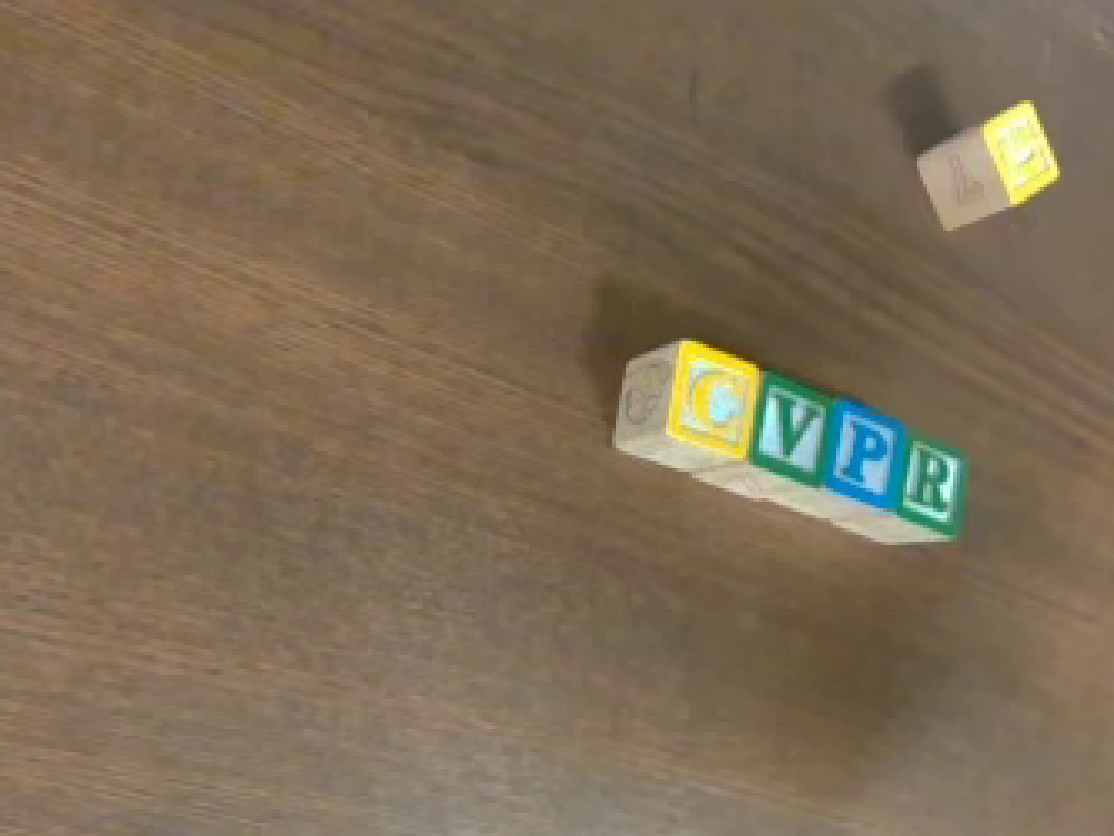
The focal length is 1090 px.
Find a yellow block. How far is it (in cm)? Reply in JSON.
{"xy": [1015, 135], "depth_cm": 38.7}
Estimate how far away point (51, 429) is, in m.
0.271
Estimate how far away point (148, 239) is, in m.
0.283
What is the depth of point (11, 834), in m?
0.263
